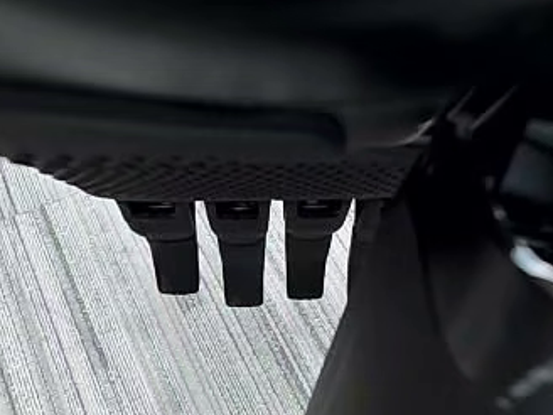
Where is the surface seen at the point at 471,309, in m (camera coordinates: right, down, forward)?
(0.024, 0.013, 0.063)

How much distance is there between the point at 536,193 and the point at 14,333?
31.05 inches

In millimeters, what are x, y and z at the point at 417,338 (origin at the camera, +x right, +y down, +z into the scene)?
(20, 19, 71)

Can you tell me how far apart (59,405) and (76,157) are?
697 mm

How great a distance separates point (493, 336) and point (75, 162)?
66 millimetres

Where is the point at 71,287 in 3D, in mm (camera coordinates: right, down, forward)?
(-299, 118, 739)

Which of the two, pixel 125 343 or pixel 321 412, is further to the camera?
pixel 125 343

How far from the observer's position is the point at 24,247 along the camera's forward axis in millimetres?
773

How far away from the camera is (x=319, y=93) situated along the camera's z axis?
62mm

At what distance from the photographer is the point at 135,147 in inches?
2.91

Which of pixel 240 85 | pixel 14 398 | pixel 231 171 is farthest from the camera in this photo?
pixel 14 398

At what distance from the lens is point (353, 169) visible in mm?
81

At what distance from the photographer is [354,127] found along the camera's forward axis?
0.067 m

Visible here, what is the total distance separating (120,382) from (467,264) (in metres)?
0.694

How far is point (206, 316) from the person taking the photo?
2.348 feet

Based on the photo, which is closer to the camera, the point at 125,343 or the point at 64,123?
the point at 64,123

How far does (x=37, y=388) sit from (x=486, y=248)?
74.7cm

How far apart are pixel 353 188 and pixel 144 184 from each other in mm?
37

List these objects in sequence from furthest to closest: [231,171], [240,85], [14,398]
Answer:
1. [14,398]
2. [231,171]
3. [240,85]

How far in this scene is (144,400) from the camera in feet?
2.189

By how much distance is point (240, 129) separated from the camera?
0.066 metres

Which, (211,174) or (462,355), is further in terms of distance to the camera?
(211,174)

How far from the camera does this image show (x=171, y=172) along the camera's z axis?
0.283 ft
